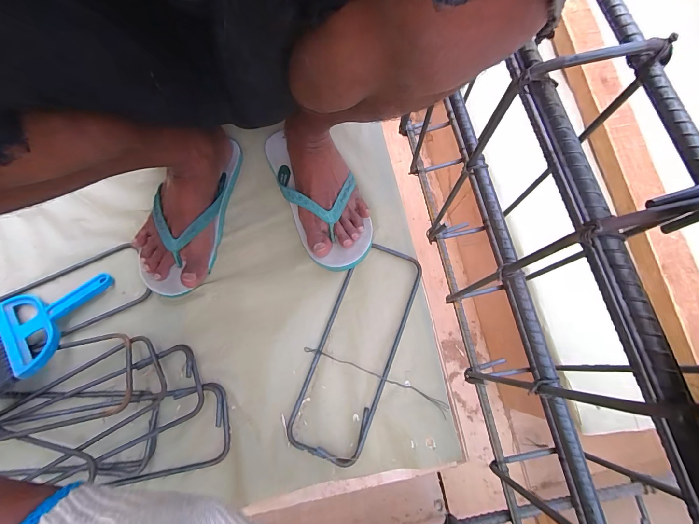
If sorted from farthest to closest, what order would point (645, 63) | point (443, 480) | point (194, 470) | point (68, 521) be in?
point (443, 480) → point (194, 470) → point (645, 63) → point (68, 521)

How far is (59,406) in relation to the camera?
429mm

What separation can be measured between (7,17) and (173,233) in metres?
0.312

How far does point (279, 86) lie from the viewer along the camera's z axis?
29.0 centimetres

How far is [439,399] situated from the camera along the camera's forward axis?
444mm

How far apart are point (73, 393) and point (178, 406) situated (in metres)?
0.134

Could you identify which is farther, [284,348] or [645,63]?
[284,348]

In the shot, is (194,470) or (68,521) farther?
(194,470)

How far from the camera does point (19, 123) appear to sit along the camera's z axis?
19.2cm

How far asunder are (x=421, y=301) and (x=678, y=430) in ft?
1.141

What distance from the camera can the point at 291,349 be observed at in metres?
0.462

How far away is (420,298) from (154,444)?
0.401 meters

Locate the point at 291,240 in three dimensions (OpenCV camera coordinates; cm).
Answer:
(-9.0, -3.4, 51.5)

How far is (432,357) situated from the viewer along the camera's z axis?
46.3 cm

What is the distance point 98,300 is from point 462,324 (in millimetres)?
511

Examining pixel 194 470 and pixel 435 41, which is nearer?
pixel 435 41

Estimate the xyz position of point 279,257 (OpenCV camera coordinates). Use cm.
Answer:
(-10.6, -0.6, 50.5)

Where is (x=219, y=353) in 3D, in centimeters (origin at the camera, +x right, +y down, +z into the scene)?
(-17.8, 12.6, 45.4)

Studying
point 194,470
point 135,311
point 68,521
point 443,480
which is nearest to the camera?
point 68,521

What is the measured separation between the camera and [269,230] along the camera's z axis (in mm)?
522

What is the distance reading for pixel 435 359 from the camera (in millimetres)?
463

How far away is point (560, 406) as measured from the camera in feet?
0.796

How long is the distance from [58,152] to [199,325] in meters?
0.299
